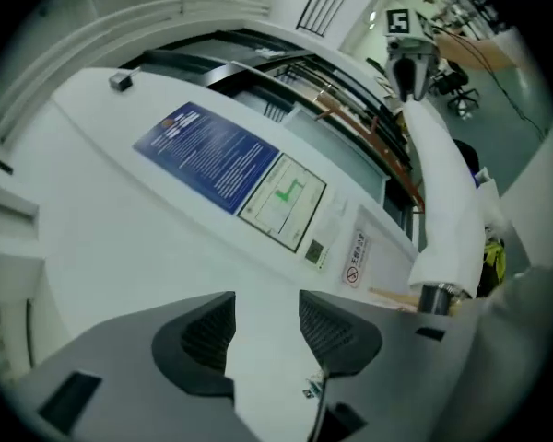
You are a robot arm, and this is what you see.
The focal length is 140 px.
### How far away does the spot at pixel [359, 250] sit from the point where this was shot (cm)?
The camera's distance to the spot at pixel [359, 250] comes out to 57.1 cm.

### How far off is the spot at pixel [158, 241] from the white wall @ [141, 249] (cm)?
The straight-line distance between the white wall @ [141, 249] and the spot at pixel [158, 241] is 6.0 cm.

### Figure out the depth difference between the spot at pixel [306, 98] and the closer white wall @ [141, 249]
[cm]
The spot at pixel [306, 98] is farther from the camera than the white wall @ [141, 249] by 82.4 cm.

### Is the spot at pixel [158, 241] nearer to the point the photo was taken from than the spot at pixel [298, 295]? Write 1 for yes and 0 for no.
1

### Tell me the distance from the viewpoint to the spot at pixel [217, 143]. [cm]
The depth of the spot at pixel [217, 143] is 41.8 cm.

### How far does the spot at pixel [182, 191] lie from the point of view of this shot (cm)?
From the lens, the spot at pixel [182, 191] is about 35.4 cm away.

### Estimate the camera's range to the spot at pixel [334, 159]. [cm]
The z-distance from the camera to the spot at pixel [334, 159] is 118.2 cm.

